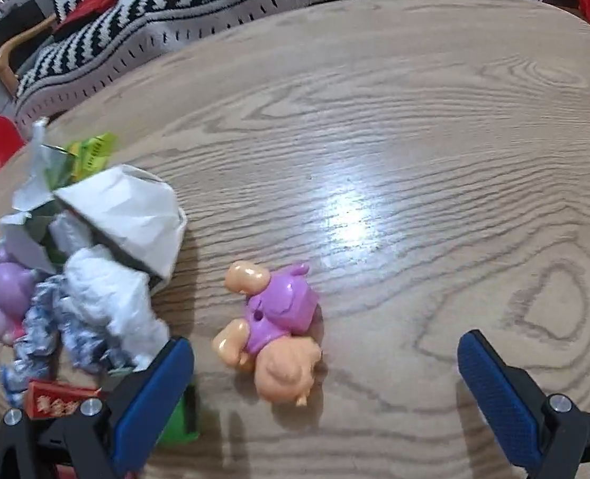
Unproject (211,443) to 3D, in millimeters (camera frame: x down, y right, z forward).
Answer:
(96, -42, 130)

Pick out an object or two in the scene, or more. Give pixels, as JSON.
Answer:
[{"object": "red packet", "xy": [55, 401]}]

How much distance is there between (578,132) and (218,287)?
0.851ft

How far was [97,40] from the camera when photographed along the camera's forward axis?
612 millimetres

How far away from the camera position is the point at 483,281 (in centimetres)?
13.3

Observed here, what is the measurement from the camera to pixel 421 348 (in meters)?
0.128

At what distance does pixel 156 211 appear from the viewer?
6.10 inches

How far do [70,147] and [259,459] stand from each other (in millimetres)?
260

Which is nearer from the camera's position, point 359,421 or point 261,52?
point 359,421

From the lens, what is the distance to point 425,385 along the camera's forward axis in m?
0.119

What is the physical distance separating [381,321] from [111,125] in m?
0.336

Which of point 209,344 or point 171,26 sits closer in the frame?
point 209,344

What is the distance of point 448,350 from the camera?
0.123 metres

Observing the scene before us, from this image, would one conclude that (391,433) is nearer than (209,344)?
Yes

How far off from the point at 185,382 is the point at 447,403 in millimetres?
105

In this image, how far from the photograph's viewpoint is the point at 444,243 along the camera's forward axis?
0.147 meters

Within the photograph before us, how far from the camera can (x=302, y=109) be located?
221mm

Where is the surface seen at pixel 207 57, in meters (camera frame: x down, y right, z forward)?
(-0.202, -0.101, 0.312)
